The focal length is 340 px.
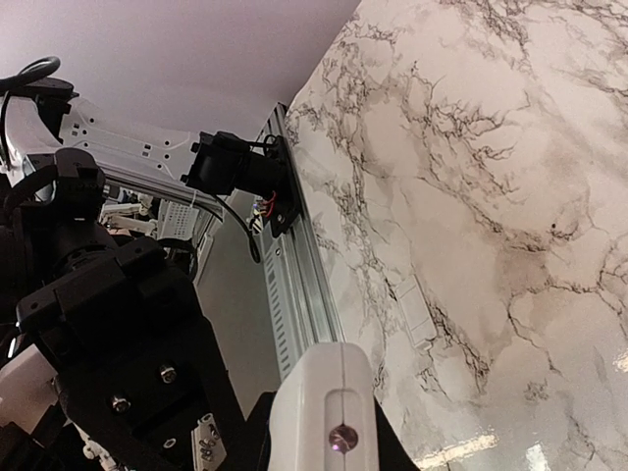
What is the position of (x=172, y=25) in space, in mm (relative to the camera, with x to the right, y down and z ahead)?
(-239, -371, 492)

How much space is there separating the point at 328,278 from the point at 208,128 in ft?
1.548

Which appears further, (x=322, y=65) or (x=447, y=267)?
(x=322, y=65)

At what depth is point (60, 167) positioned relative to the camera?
0.586 ft

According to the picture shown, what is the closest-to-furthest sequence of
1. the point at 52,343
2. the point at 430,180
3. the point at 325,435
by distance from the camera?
the point at 325,435 → the point at 52,343 → the point at 430,180

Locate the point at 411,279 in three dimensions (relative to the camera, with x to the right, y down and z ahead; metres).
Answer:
(0.085, 0.037, 0.261)

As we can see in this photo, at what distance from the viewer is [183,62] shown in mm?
551

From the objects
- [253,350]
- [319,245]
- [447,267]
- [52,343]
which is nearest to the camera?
[52,343]

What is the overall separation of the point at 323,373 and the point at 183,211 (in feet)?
3.245

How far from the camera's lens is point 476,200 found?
0.225 meters

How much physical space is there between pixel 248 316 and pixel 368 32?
18.22 inches

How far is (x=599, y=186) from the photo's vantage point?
145 millimetres

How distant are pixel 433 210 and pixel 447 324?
3.61 inches

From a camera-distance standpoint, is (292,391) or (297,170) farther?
(297,170)

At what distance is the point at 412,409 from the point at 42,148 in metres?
0.360

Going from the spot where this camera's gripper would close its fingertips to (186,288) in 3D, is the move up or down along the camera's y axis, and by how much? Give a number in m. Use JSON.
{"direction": "up", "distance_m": 0.031}

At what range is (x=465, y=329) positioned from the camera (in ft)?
0.677

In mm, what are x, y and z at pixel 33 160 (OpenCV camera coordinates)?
(-200, -53, 189)

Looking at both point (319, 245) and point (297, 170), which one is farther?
point (297, 170)

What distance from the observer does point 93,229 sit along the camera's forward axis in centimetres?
17.9

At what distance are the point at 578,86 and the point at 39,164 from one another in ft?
1.245

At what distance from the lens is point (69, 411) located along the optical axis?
0.266ft

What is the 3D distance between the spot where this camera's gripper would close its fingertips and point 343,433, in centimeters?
4.5

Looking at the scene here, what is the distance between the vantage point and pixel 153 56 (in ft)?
1.732

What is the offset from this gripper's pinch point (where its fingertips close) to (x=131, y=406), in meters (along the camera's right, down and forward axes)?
(-0.062, 0.009, 0.002)

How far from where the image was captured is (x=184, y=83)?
0.585 metres

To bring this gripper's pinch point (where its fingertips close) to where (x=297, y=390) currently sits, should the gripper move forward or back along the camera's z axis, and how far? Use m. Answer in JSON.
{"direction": "back", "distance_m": 0.036}
